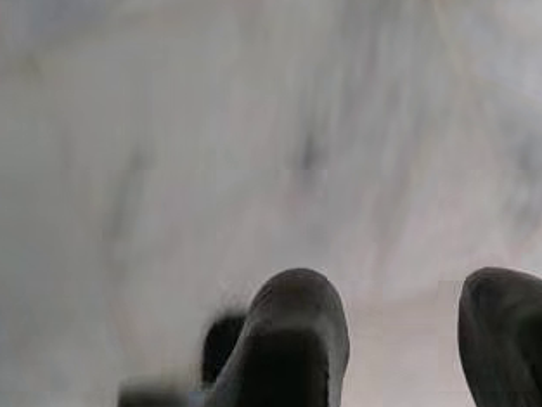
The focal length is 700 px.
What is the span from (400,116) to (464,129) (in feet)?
0.209

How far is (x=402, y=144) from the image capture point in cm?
67.3

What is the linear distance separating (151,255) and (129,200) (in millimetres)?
57

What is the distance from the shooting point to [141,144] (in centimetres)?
68.3

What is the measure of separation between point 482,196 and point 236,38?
0.282 metres

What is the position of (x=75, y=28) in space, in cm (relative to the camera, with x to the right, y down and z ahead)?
(-18.4, -16.5, 68.9)

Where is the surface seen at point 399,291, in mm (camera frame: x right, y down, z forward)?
(125, 86, 666)

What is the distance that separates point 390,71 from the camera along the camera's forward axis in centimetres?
67.7

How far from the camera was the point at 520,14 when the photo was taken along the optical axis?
675 mm

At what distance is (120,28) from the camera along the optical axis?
688 mm

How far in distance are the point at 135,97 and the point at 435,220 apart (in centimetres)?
31.1

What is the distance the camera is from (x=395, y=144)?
67.3cm

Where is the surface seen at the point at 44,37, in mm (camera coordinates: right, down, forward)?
(-213, -156, 689)

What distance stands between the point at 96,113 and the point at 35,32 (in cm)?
9.5

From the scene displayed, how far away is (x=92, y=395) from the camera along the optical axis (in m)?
0.675

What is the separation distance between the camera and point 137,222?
0.680m

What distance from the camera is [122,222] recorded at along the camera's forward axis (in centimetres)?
68.1

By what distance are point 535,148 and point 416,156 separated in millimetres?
118
